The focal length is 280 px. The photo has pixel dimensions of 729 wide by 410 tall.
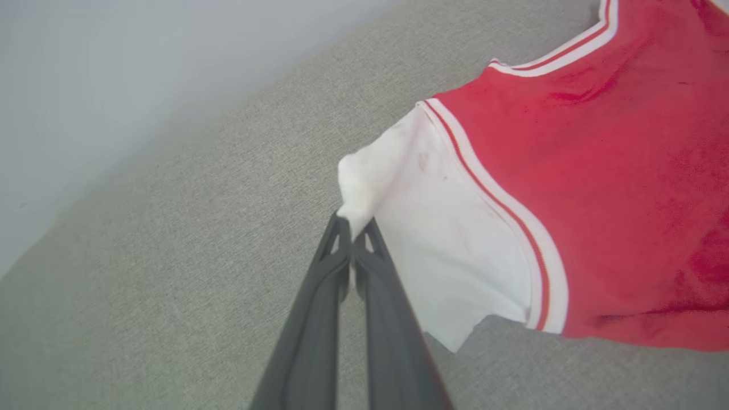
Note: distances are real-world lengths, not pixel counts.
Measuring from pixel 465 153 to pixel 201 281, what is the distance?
21.5 centimetres

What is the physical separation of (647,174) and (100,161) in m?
0.591

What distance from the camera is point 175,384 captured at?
0.184m

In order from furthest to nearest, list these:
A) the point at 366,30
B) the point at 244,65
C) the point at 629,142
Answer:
the point at 244,65 → the point at 366,30 → the point at 629,142

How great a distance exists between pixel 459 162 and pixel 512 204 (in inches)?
1.72

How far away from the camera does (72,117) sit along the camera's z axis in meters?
0.318

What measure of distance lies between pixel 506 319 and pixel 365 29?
11.12 inches

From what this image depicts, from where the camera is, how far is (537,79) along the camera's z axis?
0.210m

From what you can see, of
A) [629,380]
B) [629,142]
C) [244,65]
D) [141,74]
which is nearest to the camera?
[629,380]

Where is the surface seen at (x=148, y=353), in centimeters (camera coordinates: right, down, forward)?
(-15.5, 11.4, 19.6)

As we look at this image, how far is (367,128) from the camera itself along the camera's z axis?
0.232m

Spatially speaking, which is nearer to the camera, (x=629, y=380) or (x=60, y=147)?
(x=629, y=380)

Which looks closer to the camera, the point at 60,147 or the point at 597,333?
the point at 597,333

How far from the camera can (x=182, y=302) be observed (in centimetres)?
20.5

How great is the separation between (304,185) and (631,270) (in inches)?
8.58

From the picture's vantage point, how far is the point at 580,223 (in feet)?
0.548

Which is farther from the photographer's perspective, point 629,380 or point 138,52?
point 138,52

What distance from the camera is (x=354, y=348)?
0.173 m

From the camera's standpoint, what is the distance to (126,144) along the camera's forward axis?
383mm

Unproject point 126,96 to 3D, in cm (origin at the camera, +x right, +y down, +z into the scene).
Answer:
(-29.1, -12.3, 33.4)

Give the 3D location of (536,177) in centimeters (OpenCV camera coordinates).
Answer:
(11.5, -1.2, 18.3)

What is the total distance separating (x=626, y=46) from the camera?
0.676 ft

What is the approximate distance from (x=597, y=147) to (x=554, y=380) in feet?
0.487
